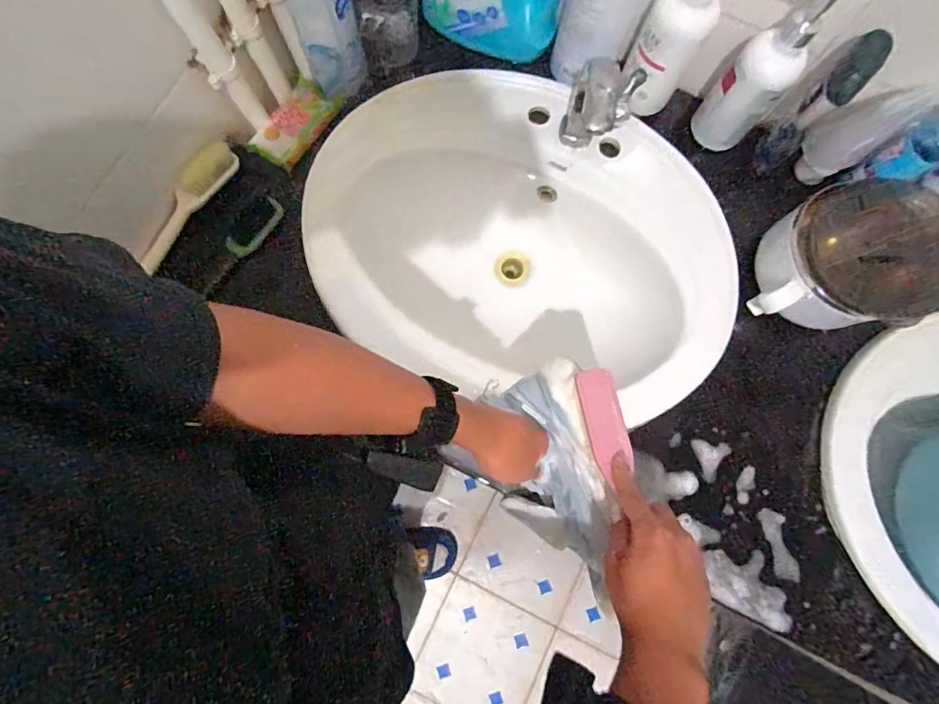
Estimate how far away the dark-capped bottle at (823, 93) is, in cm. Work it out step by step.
Endpoints: (753, 165), (891, 33)
Physical span ≈ 22.0 cm
Span in the image = √((891 - 753)² + (165 - 33)²) = 191 px
Focal length ≈ 470 px
Distance = focal length · physical span / span in the image = 470 · 22.0 / 191 = 54.1 cm
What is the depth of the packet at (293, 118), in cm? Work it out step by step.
Endpoints: (319, 89), (266, 158)
Physical span ≈ 11.1 cm
Span in the image = √((319 - 266)² + (158 - 89)²) = 87 px
Distance = focal length · physical span / span in the image = 470 · 11.1 / 87 = 60.0 cm
